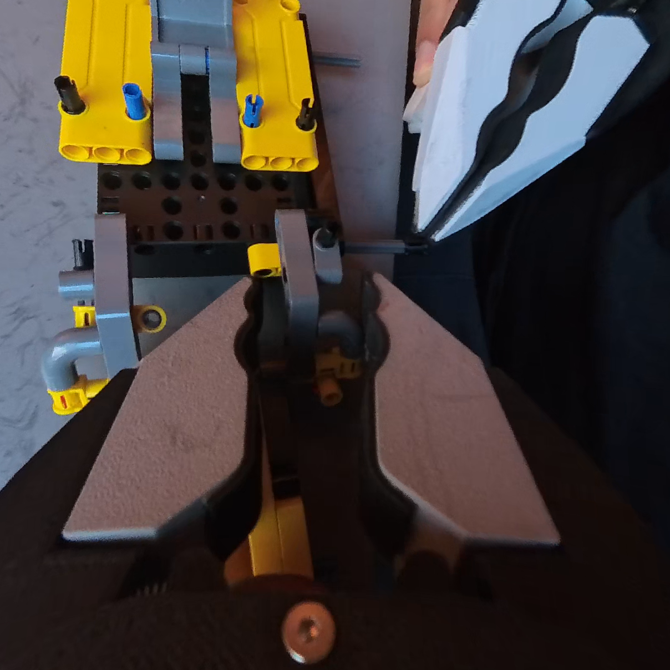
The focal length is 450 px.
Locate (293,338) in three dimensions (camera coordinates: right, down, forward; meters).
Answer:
(-0.013, 0.001, 0.123)

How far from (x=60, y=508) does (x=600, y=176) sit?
27.4 centimetres

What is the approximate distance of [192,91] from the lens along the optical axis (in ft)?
0.431

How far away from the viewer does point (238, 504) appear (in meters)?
0.072

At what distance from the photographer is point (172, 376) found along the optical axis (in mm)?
90

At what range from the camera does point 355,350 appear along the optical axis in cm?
13.3

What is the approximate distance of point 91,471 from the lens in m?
0.071

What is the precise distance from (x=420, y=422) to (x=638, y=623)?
1.49 inches

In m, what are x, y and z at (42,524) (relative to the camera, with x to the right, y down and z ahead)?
(-0.043, 0.027, 0.063)

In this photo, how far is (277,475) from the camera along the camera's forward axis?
0.124 m

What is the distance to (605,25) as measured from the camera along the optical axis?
0.497 feet

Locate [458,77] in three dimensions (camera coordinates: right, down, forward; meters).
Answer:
(0.038, -0.082, 0.143)

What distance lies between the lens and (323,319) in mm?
126

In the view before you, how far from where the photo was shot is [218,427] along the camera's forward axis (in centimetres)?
7.9
